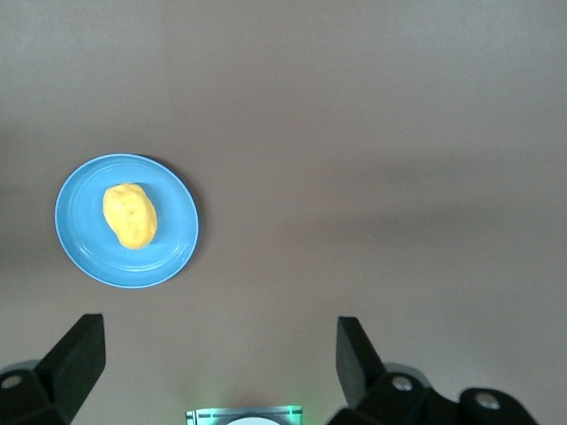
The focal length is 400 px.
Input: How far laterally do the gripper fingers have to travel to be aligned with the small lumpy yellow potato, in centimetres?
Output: 14.3 to the left
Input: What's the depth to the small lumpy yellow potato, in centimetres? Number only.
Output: 51.0
